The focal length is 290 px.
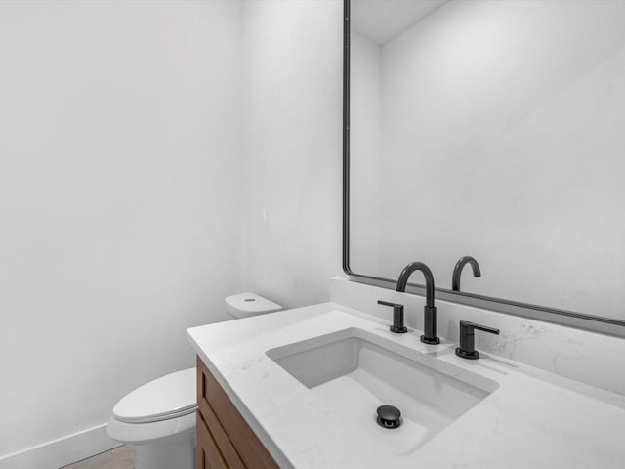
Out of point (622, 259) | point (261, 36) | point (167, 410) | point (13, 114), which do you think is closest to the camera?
point (622, 259)

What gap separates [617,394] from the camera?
52 centimetres

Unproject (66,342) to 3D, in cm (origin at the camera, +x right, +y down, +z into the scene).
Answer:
(-118, 52, 140)

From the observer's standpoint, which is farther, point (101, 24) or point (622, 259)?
point (101, 24)

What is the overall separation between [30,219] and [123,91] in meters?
0.77

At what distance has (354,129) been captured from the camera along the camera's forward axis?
112 cm

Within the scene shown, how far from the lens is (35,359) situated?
1.33 metres

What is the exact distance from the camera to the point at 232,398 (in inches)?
21.8

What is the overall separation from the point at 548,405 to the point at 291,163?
4.13 feet

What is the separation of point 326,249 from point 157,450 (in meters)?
0.99

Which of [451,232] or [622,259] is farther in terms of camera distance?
[451,232]

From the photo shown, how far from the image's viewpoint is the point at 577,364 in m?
0.56

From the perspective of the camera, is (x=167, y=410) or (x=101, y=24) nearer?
(x=167, y=410)

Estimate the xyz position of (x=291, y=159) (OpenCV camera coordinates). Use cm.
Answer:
(-10, -37, 145)

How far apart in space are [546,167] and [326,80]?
3.01ft

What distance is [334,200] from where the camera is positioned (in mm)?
1209

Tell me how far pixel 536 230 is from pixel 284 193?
3.57ft

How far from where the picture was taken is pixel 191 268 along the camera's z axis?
68.7 inches

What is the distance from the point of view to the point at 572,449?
1.32ft

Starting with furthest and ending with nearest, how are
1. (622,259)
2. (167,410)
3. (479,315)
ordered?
(167,410)
(479,315)
(622,259)

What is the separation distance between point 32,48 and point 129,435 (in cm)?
170

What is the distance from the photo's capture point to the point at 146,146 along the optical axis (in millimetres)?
1603

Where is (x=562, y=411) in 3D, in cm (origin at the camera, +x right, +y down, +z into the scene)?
(42, 30, 49)
